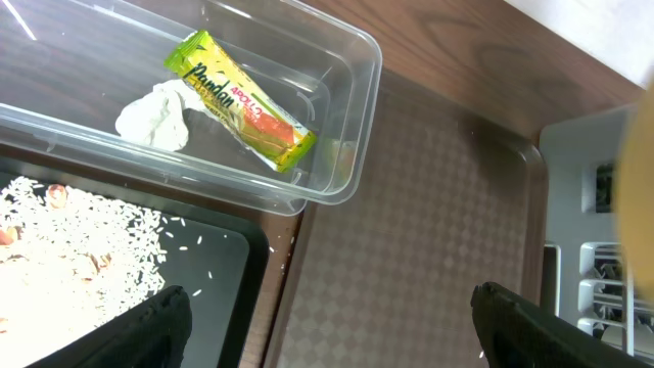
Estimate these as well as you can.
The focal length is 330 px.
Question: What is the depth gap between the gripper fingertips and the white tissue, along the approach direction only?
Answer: Around 0.17 m to go.

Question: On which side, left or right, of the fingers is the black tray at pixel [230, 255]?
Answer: Left!

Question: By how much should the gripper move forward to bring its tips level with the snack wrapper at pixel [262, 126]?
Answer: Close to 0.22 m.

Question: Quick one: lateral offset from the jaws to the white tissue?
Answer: 0.13 m to the left or so.

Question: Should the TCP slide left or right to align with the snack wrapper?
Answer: It's left for the snack wrapper.

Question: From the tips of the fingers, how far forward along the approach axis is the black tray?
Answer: 0.16 m in the pointing direction.

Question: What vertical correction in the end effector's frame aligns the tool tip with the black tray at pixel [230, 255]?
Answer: You'd move 0.11 m down.

